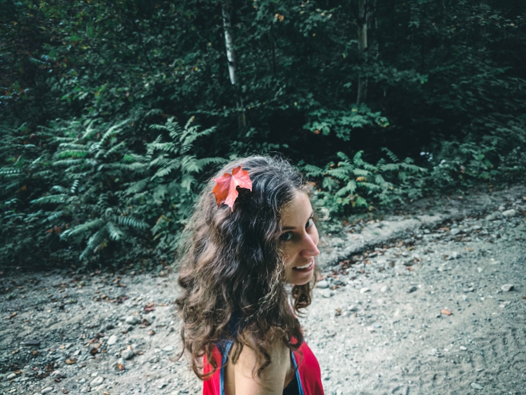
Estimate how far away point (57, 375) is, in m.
2.883
